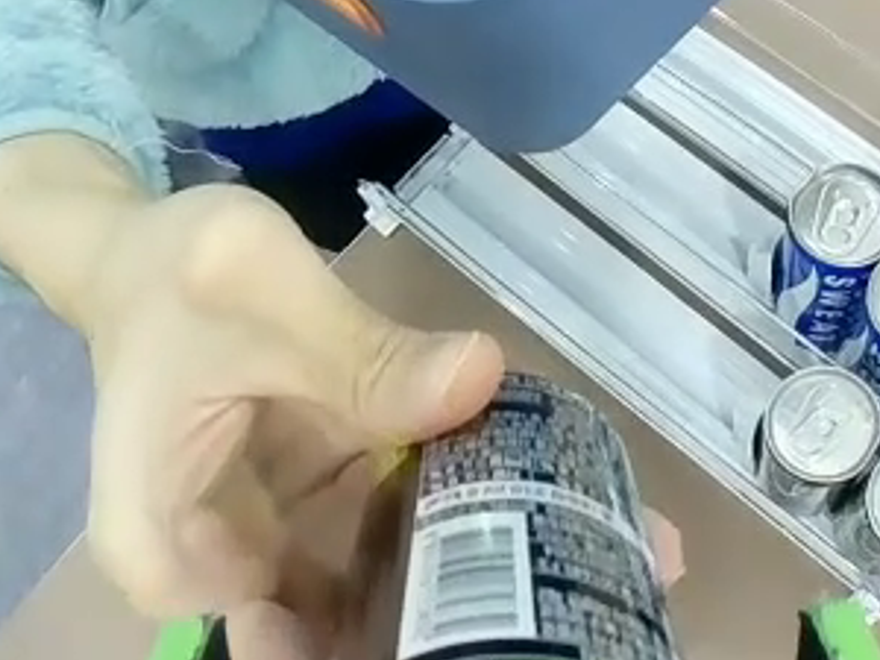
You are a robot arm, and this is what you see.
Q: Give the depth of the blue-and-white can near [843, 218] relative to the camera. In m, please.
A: 0.459
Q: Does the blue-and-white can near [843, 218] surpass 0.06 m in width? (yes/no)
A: no
